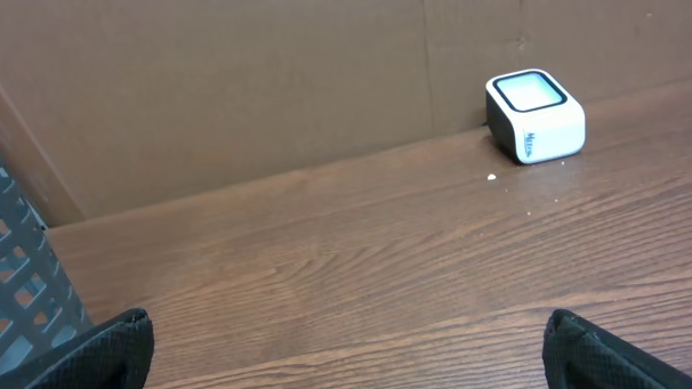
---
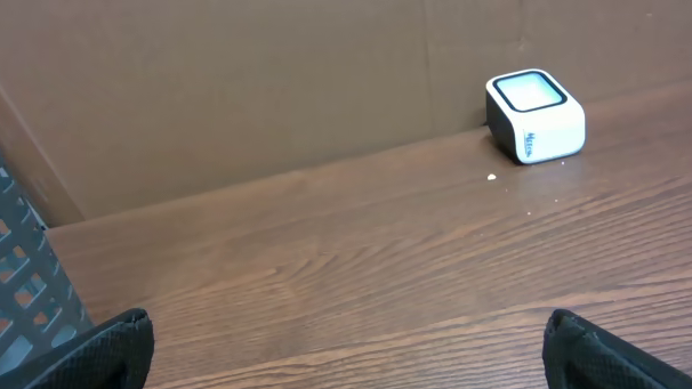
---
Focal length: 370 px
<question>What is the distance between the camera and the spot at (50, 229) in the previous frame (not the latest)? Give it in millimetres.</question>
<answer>Around 642 mm.</answer>
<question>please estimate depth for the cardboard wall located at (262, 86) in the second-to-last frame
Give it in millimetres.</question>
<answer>Around 589 mm.</answer>
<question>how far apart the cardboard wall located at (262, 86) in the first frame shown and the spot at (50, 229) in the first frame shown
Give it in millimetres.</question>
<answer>Around 456 mm.</answer>
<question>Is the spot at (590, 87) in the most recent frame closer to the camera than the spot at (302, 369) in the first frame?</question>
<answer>No.</answer>
